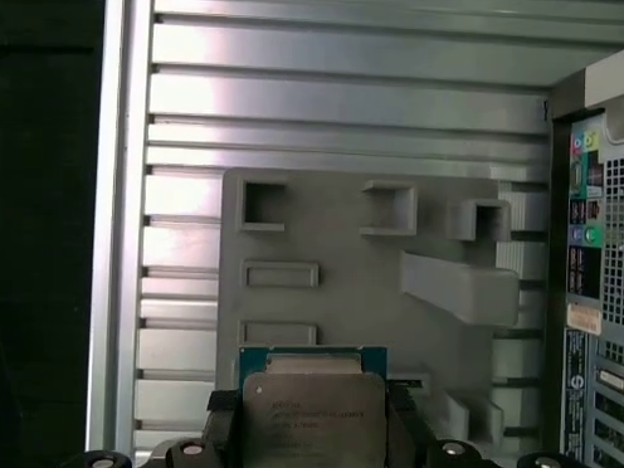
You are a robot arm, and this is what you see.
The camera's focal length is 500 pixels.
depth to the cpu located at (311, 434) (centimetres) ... 15.0
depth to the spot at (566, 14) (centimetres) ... 41.4
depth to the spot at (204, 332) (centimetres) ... 39.0
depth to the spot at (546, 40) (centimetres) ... 41.3
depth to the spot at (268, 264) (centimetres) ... 37.6
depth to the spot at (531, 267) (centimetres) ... 41.7
